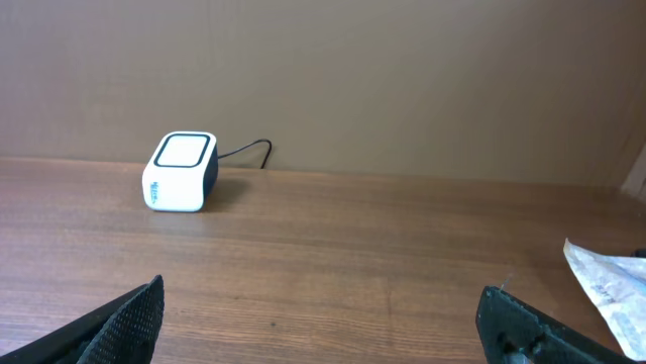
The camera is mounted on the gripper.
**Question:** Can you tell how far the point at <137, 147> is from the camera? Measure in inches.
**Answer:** 25.4 in

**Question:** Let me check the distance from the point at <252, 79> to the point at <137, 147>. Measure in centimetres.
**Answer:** 27.6 cm

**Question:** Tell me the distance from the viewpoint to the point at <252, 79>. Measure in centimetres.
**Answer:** 58.0 cm

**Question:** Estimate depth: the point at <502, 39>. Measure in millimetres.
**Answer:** 532 mm

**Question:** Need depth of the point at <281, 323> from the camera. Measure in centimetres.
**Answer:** 31.5 cm

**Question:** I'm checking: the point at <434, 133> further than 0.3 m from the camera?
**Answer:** yep

